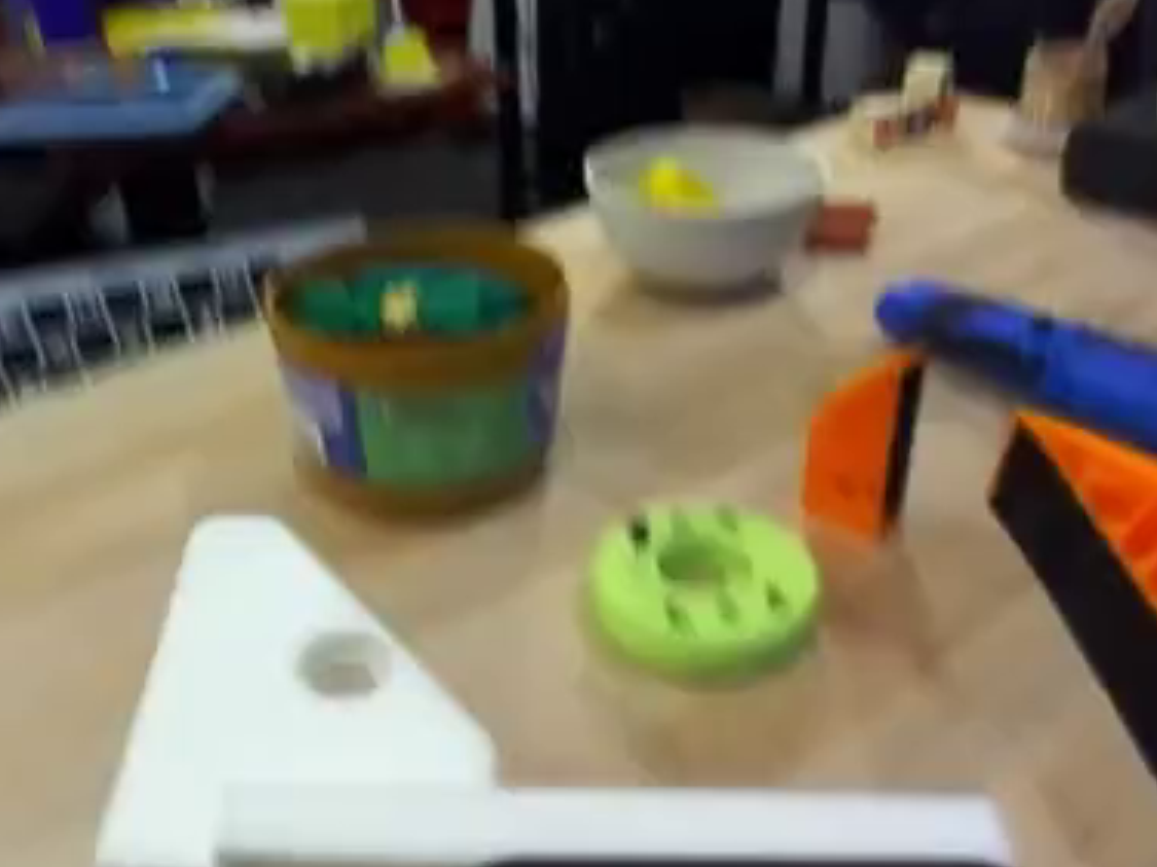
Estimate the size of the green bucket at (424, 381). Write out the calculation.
True size ≈ 12.5 cm
Edges: (291, 408), (565, 332)
Size in the image = √((565 − 291)² + (408 − 332)²) = 284 px
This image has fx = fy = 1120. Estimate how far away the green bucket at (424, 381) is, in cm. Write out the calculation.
Depth = focal length × true size / size in the image = 1120 × 12.5 / 284 = 49.3 cm
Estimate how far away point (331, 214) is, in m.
3.386
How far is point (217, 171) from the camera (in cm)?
380.3
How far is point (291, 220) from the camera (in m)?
3.350
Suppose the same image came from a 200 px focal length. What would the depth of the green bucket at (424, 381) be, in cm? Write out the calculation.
Depth = focal length × true size / size in the image = 200 × 12.5 / 284 = 8.8 cm
